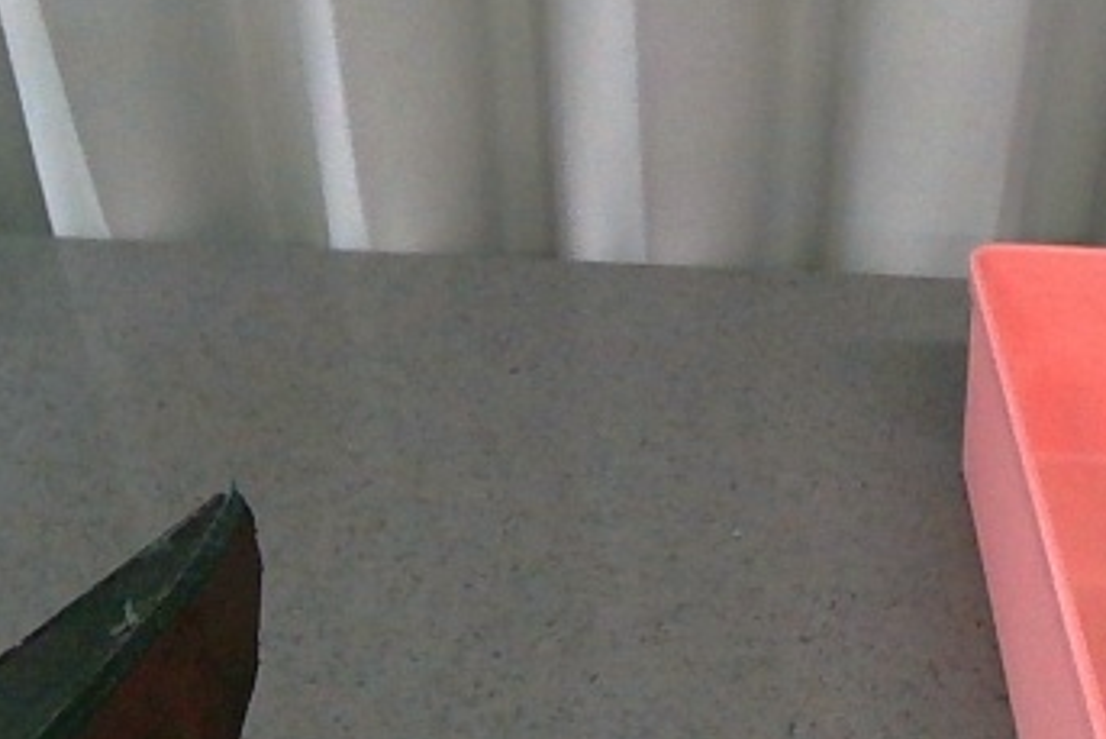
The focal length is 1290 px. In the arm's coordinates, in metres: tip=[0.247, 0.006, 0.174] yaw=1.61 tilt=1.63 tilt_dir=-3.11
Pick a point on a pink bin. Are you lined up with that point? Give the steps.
Pink bin: pixel (1052, 553)
Where the gripper would land if lowered straight down: below the image
Gap right in the image ≈ 0.099 m
Gap up in the image ≈ 0.208 m
Image right, in the arm's axes = (cos(yaw), sin(yaw)) = (cos(1.61), sin(1.61)) = (-0.039, 0.999)
Image up, in the arm's axes = (-sin(yaw), cos(yaw)) = (-0.999, -0.039)
Move = gap right * image right + gap up * image up = 0.099 * (-0.039, 0.999) + 0.208 * (-0.999, -0.039) = (-0.212, 0.091) m
Target = tip + move = (0.247, 0.006) + (-0.212, 0.091) = (0.035, 0.097) m
Distance to move = sqrt((-0.212)^2 + 0.091^2) = 0.231 m
Lined up (within 0.02 m)? 0.231 >= 0.02, so no
